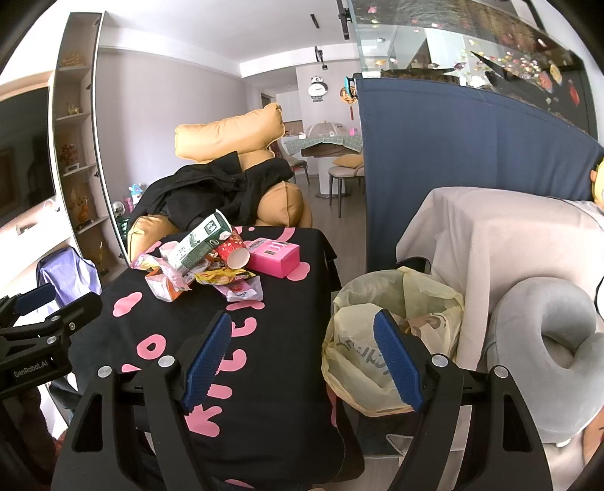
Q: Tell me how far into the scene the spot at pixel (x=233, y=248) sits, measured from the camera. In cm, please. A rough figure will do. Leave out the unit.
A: 44
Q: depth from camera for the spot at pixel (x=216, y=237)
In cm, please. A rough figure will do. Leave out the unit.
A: 44
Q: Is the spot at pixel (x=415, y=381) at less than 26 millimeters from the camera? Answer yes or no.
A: No.
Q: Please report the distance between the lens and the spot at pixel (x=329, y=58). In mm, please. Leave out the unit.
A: 3391
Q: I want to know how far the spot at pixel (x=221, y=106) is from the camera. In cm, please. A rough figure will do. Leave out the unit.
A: 340
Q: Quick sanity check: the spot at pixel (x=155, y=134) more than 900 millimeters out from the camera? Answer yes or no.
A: Yes.
